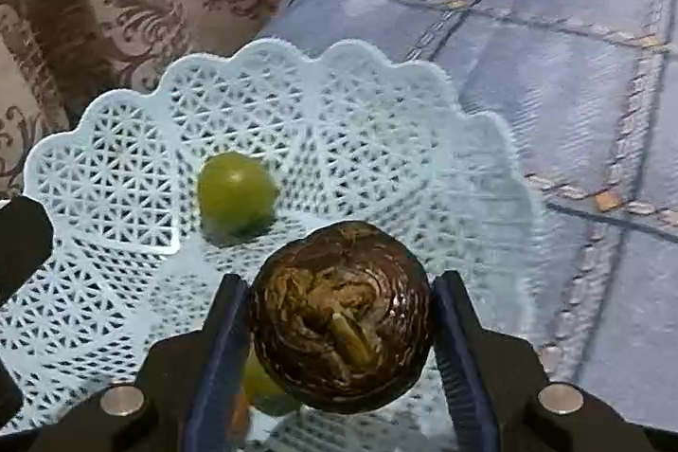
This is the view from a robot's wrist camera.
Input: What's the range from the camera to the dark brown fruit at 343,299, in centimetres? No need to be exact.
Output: ~11 centimetres
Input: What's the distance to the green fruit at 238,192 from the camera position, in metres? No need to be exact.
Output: ~0.24 metres
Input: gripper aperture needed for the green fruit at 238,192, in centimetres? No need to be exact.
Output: ~3 centimetres
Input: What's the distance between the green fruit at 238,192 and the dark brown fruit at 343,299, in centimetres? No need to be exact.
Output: ~14 centimetres
